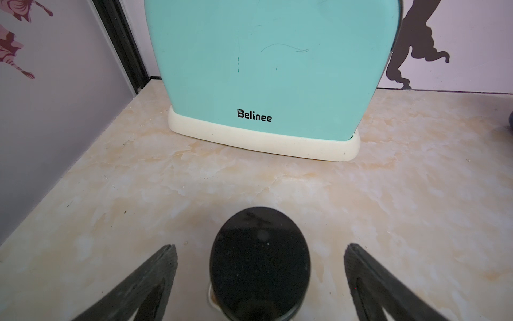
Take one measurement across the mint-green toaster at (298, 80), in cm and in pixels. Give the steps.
Actual span ≈ 23.0 cm
Edge pixels: (163, 80), (379, 80)
Span in the image = 379 - 163 = 216 px
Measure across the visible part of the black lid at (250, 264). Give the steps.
Actual span ≈ 3.9 cm
Edge pixels: (210, 264), (310, 264)
Span in the image = 310 - 210 = 100 px
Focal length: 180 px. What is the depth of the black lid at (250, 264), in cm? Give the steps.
Depth = focal length · actual span / span in the image = 180 · 3.9 / 100 = 7.0 cm
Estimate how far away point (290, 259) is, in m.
0.072
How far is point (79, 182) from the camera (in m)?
0.208
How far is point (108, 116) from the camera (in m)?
0.340
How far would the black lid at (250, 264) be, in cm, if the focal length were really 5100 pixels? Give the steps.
Depth = focal length · actual span / span in the image = 5100 · 3.9 / 100 = 198.9 cm
